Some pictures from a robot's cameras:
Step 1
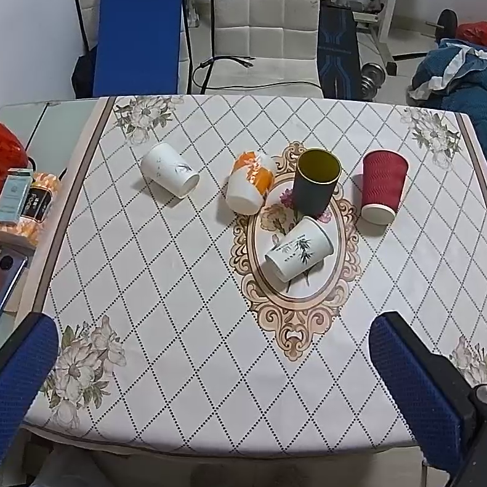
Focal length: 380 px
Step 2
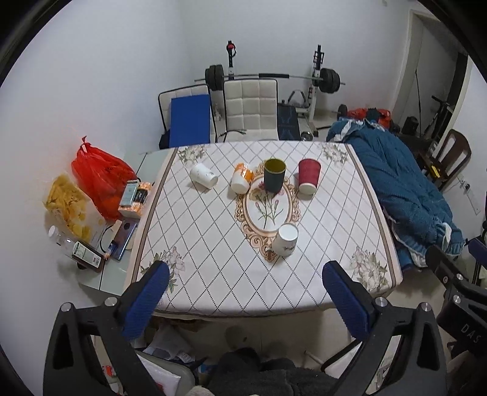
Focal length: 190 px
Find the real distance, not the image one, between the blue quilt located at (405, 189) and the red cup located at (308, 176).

1.065 m or so.

